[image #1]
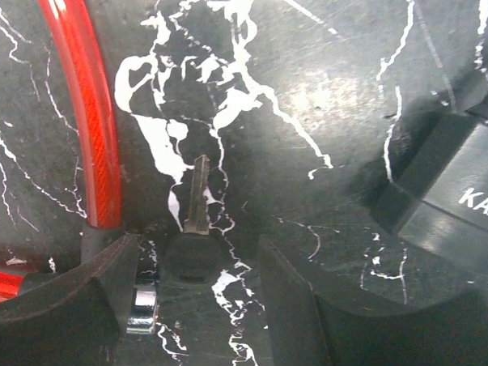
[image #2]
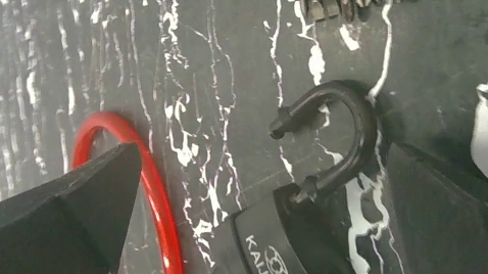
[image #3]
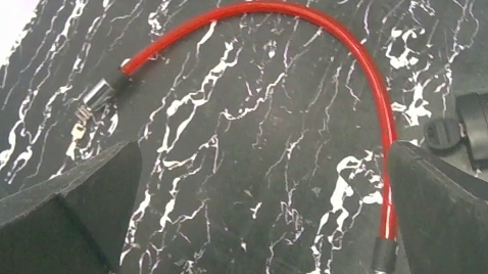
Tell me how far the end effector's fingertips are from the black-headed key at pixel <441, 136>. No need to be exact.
25cm
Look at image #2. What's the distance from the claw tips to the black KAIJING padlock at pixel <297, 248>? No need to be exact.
5cm
